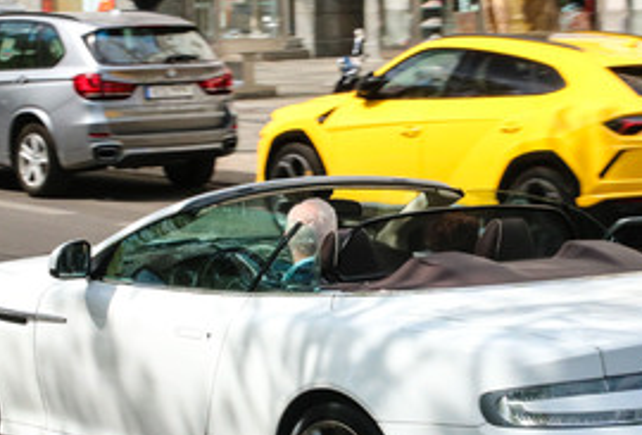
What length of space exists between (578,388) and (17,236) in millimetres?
10273

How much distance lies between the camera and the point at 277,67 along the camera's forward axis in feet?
125

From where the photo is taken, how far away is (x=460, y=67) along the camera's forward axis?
44.6ft

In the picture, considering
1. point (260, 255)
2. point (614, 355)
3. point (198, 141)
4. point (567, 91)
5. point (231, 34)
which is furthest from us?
point (231, 34)

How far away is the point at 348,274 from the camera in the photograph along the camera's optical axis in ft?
20.5

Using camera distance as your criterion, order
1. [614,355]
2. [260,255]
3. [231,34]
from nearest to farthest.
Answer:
1. [614,355]
2. [260,255]
3. [231,34]

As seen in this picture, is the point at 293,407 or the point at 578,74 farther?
the point at 578,74

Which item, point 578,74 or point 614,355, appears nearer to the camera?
point 614,355

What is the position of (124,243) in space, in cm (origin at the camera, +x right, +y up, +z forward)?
(-72, -10, 709)

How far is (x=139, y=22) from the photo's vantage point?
59.6 ft

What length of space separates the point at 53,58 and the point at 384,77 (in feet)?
16.2

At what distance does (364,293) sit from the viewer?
6.05m

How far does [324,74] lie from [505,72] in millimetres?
21727

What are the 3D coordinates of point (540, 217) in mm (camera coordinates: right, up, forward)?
(776, 0, 6783)

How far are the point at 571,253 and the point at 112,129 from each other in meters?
11.4

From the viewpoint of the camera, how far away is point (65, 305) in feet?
23.3

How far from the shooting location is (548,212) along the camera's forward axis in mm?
6818

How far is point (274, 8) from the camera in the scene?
33902mm

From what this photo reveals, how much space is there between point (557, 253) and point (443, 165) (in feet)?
21.7

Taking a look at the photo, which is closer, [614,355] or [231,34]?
[614,355]

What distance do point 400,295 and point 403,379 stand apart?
1.84ft

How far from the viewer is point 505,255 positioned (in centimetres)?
653

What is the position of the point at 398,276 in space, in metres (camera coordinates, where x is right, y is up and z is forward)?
(0.25, -0.19, 6.11)
